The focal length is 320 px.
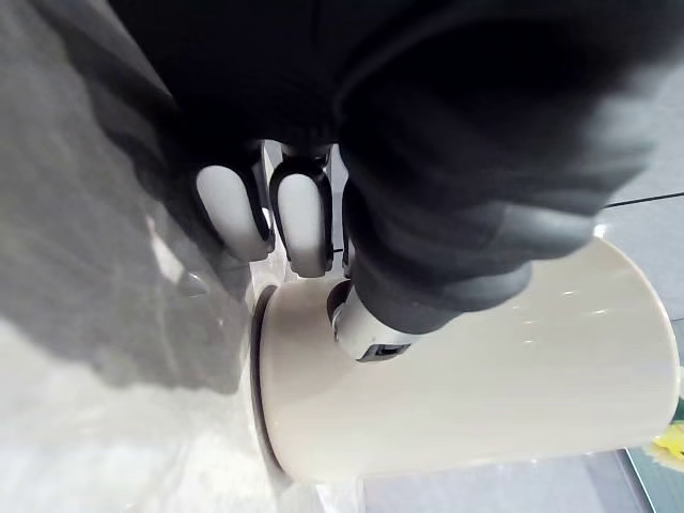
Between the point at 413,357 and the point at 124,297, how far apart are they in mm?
89

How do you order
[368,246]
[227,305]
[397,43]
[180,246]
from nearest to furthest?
[397,43] → [368,246] → [180,246] → [227,305]

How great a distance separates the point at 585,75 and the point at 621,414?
0.405 ft

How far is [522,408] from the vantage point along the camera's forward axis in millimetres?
115

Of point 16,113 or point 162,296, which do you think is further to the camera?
point 162,296

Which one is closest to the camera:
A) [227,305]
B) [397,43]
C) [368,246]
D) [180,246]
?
[397,43]

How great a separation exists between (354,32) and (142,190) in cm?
6.2

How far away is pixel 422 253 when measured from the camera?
2.59 inches

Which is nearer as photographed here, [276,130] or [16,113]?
[16,113]

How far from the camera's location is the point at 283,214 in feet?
0.337

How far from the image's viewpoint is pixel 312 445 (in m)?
0.124

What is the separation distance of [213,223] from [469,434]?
115mm

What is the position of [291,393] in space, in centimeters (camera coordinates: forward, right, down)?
(12.1, -2.2, 4.7)

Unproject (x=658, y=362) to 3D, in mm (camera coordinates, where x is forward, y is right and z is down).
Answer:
(110, 104, 32)

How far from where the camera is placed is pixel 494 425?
0.117 meters

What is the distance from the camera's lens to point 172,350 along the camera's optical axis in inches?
3.21

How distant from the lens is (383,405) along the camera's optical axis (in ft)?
0.389

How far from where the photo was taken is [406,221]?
0.203 feet

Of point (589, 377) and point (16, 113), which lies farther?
point (589, 377)

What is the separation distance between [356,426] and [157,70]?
0.397ft

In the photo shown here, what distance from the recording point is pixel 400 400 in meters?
0.118

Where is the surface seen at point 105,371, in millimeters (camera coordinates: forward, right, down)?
(61, -46, 20)
